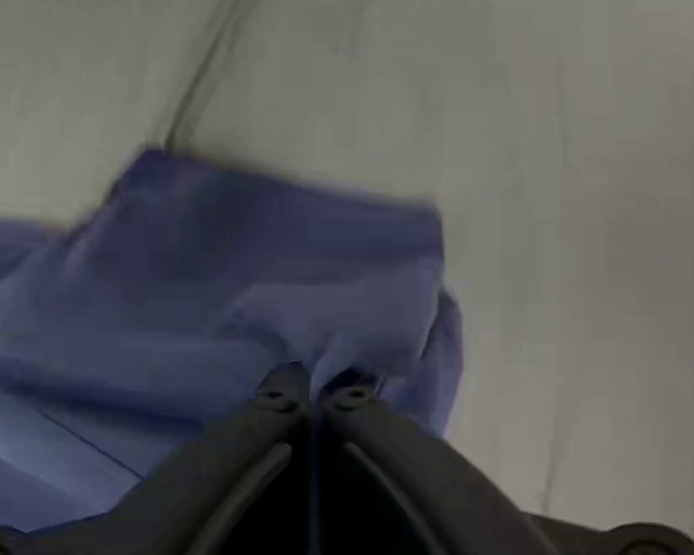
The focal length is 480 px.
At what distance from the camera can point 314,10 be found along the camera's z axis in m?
0.27

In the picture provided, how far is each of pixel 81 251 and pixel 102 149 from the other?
0.07 meters

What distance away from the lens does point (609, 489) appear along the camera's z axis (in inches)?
7.52

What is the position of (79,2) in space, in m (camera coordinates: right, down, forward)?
(-0.207, -0.203, 0.286)

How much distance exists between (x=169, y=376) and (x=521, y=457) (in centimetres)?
15.4

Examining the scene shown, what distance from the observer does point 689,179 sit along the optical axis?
236mm

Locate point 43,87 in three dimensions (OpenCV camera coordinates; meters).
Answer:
(-0.205, -0.120, 0.262)

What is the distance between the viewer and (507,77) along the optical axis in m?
0.26

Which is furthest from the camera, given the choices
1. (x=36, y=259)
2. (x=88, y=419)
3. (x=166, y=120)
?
(x=166, y=120)

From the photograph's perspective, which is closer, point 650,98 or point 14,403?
point 14,403

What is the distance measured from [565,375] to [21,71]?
38.6 cm

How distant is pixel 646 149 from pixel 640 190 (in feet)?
0.10

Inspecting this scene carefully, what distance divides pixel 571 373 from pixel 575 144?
0.409ft

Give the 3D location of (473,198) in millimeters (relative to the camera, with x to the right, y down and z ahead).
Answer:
(64, -38, 234)

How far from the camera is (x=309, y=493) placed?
0.313 feet

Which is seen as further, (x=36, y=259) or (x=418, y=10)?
(x=418, y=10)

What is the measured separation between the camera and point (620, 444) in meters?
0.20

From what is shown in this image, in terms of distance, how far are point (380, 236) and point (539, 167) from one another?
9.6cm

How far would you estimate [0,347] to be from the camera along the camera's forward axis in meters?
0.20

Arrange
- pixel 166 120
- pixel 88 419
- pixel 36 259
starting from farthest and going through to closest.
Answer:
pixel 166 120 > pixel 36 259 > pixel 88 419

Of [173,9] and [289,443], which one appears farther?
[173,9]

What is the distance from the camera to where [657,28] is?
10.69 inches

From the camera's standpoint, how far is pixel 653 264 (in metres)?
0.22
